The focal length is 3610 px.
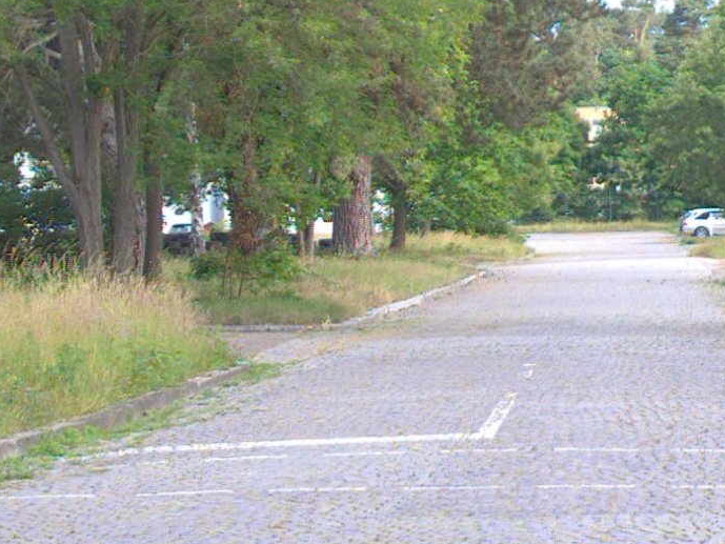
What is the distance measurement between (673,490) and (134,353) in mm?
12519

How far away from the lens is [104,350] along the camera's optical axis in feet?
93.8

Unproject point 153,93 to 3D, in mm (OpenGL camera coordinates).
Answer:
(-2978, 2530, -51486)

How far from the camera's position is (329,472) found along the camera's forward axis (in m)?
20.7

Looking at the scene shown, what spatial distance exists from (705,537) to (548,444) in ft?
21.5

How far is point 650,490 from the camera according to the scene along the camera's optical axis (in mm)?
19026

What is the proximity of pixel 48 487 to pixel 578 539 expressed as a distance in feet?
17.4

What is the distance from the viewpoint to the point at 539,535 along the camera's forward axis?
16336 millimetres

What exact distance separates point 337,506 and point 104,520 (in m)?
1.21

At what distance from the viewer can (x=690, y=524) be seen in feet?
55.0

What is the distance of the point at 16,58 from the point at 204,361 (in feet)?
61.5

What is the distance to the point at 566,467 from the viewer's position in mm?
20758

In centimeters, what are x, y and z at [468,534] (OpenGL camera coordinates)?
(48, -119, -1643)

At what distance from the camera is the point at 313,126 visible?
49.1 m

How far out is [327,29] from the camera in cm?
4904

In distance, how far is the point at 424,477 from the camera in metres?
20.1

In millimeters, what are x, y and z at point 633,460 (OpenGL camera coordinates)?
(1593, -1095, -21114)
